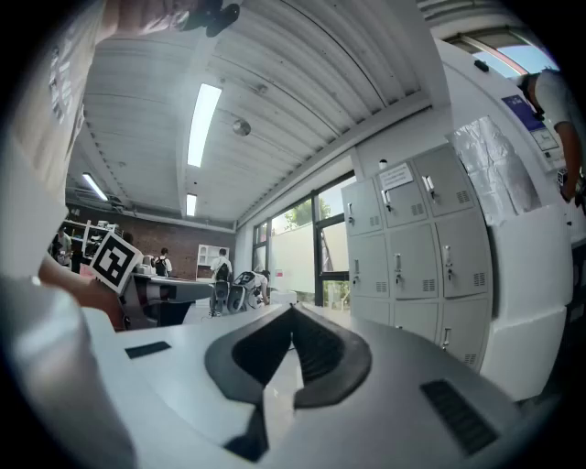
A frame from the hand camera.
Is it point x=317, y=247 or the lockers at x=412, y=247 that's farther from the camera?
point x=317, y=247

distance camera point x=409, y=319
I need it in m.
0.60

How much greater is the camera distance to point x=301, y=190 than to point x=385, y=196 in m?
1.68

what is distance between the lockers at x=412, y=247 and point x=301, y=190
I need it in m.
2.14

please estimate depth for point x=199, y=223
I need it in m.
4.05

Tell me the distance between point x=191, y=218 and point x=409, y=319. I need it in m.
5.43

